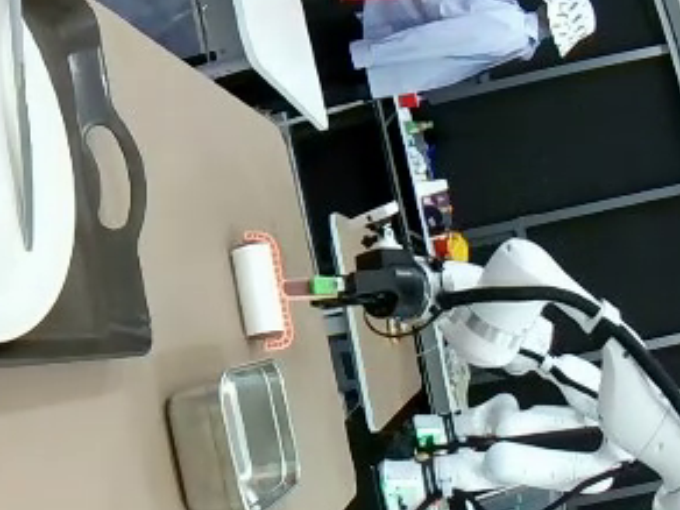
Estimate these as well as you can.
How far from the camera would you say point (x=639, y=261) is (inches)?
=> 185.0 in
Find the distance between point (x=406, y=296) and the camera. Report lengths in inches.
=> 41.2 in
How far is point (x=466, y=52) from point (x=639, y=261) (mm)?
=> 2186 mm
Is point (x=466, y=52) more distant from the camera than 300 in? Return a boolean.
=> false
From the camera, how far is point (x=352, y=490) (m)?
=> 1.254 m
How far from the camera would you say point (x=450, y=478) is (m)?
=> 2.249 m
